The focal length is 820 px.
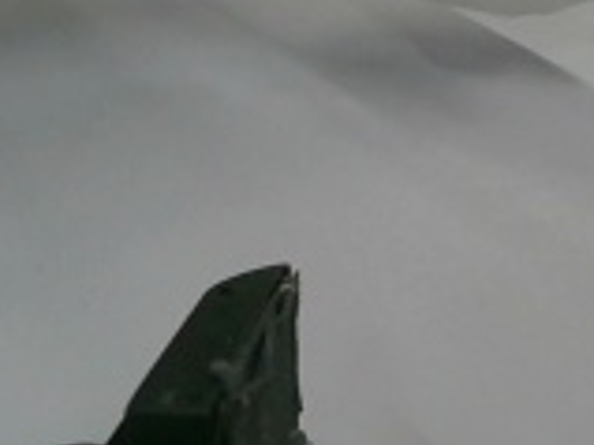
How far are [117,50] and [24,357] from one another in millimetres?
125

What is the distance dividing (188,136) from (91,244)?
0.151 feet

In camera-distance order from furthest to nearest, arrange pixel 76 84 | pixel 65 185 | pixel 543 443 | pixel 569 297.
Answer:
pixel 76 84, pixel 65 185, pixel 569 297, pixel 543 443

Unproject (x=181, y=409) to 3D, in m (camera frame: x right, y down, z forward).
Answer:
(-0.010, 0.016, 0.072)

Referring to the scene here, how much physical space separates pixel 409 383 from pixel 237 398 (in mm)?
90

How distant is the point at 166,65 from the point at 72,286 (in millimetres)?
95

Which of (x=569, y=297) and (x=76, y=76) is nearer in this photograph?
(x=569, y=297)

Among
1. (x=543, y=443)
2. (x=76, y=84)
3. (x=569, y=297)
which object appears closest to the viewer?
(x=543, y=443)

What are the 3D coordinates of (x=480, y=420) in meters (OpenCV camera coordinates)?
(0.035, 0.038, 0.151)

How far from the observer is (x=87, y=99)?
25.0cm

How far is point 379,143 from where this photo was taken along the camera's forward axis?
8.71 inches

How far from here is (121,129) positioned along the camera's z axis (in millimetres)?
237

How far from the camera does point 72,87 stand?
0.255 meters

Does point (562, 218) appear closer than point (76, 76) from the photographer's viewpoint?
Yes

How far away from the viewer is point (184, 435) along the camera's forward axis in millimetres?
71

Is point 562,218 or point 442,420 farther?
point 562,218

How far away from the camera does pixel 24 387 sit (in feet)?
0.556

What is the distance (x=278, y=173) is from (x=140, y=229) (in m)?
0.038

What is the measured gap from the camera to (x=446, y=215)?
0.646 feet

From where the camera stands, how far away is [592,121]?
0.728 feet

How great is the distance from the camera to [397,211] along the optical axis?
0.199m

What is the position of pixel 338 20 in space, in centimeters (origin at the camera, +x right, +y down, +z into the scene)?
(1.5, -6.7, 27.6)

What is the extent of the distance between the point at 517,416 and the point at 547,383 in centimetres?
1.1
